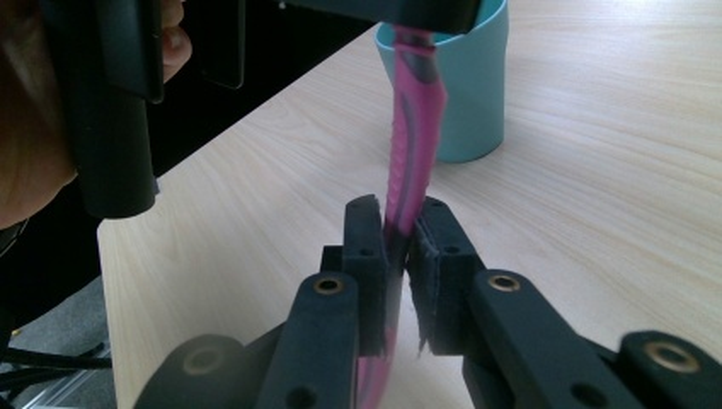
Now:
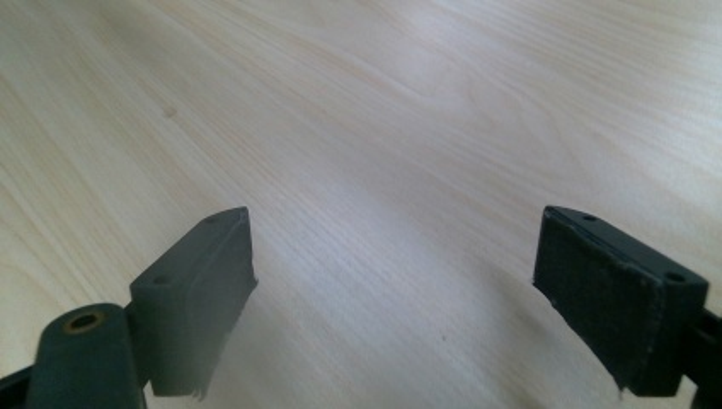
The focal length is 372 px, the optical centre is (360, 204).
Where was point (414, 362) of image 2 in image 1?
out of view
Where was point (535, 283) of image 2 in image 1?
on the gripper
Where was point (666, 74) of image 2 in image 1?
out of view
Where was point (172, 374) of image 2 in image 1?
on the gripper
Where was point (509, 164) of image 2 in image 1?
out of view
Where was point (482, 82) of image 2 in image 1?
out of view
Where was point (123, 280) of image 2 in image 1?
out of view
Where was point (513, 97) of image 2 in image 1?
out of view
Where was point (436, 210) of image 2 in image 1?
out of view
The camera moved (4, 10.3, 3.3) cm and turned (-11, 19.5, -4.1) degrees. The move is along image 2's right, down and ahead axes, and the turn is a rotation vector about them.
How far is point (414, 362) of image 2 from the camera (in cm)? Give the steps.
Same point in image 1: out of view, so can't triangulate
Depth ≈ 10.6 cm
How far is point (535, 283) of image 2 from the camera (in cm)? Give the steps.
Same point in image 1: it moves with the camera, so can't triangulate
Depth ≈ 11.1 cm
